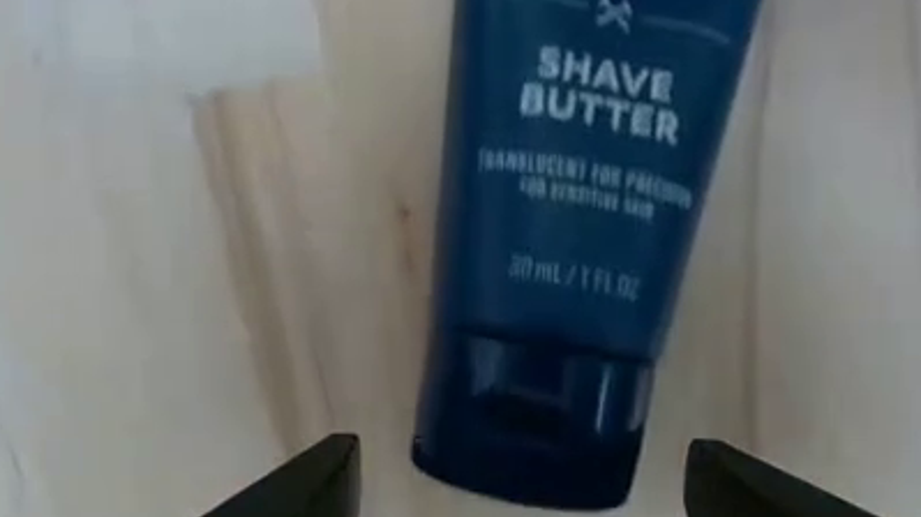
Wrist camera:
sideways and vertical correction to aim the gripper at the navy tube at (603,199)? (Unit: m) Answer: right by 0.007m; up by 0.040m
